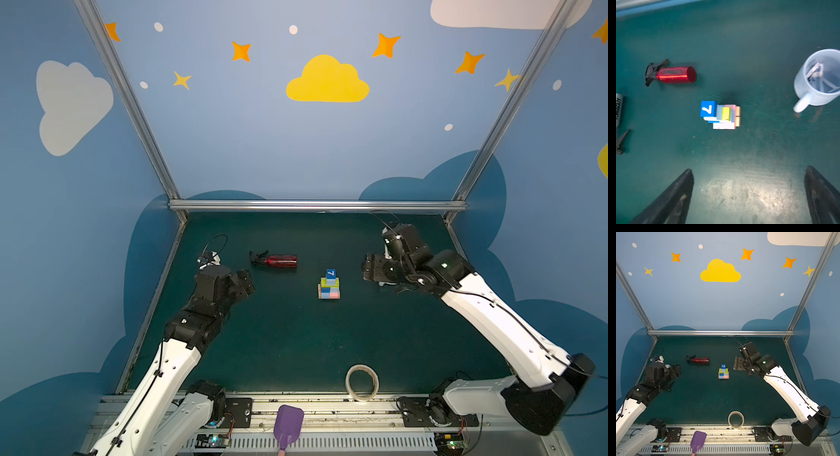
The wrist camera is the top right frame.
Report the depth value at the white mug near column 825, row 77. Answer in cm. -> approximately 27.9 centimetres
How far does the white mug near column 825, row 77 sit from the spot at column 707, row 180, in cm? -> approximately 40.1 centimetres
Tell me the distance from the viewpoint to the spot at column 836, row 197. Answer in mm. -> approximately 69 millimetres
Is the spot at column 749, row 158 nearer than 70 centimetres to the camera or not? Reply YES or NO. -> YES
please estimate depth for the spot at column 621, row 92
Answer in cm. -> approximately 52.6 centimetres
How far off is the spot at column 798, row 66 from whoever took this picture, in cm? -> approximately 31.4 centimetres
